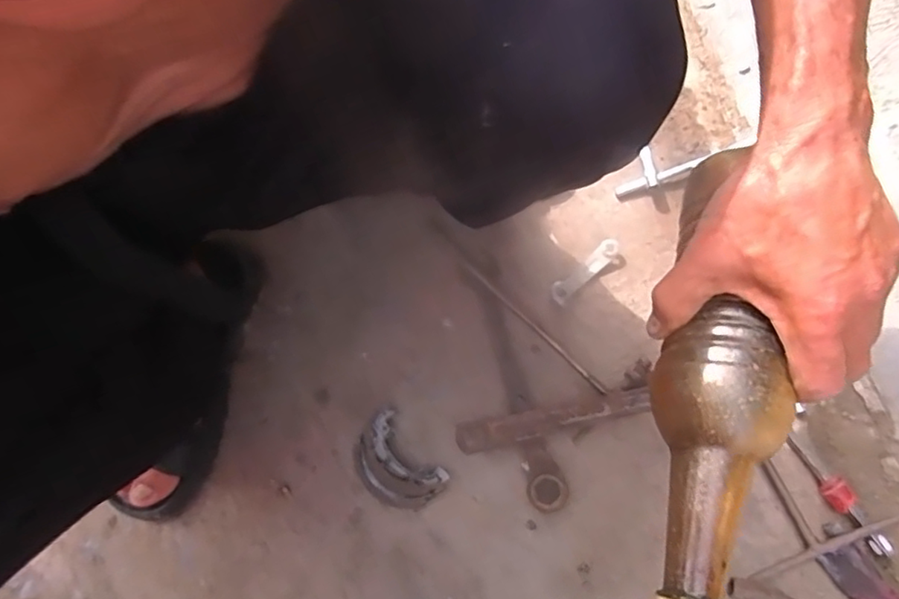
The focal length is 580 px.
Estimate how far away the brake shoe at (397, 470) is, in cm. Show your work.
Opposite edges: (363, 428), (428, 504)
Physical size across the view ≈ 9.8 cm
Apparent size = √((428 - 363)² + (504 - 428)²) = 100 px
Distance = focal length × physical size / apparent size = 580 × 9.8 / 100 = 56.8 cm
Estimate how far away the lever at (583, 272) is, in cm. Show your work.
Opposite edges: (552, 296), (619, 247)
Physical size across the view ≈ 9.1 cm
Apparent size = √((619 - 552)² + (296 - 247)²) = 83 px
Distance = focal length × physical size / apparent size = 580 × 9.1 / 83 = 63.6 cm
